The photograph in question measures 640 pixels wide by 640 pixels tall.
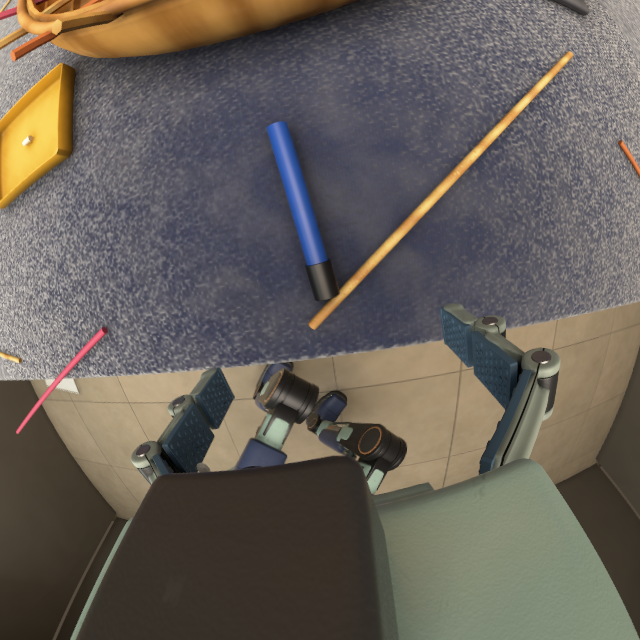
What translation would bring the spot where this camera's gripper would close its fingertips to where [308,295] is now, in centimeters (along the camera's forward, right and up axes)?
(6.2, -1.6, 4.2)

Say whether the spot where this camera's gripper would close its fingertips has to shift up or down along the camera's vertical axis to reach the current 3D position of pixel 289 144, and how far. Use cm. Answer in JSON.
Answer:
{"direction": "up", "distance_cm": 14.7}

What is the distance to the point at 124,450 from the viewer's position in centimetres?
127.5

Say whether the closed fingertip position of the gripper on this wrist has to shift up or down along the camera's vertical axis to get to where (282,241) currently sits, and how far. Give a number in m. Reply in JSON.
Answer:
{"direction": "up", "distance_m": 0.083}

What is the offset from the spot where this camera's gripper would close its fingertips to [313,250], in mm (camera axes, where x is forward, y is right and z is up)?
(32, -11, 72)

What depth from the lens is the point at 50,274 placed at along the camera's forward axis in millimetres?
227

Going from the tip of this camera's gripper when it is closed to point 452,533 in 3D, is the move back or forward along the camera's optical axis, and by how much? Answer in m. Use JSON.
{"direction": "back", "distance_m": 0.138}

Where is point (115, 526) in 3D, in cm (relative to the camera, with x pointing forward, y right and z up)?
(152.2, -169.0, -170.7)

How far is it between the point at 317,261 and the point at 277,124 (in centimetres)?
10.7

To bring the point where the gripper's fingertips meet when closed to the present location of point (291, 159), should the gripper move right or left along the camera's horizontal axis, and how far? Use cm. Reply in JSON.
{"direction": "left", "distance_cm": 2.7}

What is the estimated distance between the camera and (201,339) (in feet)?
0.813

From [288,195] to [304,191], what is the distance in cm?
1.2

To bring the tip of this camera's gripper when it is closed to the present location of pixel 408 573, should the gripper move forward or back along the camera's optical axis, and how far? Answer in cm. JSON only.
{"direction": "back", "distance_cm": 14.2}

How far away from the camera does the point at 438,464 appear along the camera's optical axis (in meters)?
1.228

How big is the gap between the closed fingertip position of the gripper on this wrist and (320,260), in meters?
0.074

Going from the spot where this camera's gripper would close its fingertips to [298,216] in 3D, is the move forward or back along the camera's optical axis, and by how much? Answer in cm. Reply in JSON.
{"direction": "forward", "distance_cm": 2.5}

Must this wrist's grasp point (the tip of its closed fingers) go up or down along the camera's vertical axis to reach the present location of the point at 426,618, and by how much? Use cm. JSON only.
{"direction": "down", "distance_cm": 1.7}

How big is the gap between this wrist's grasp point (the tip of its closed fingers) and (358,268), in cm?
8.6

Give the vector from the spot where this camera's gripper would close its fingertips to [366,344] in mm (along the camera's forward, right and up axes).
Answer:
(75, 34, 1)

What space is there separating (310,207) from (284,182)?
27 millimetres
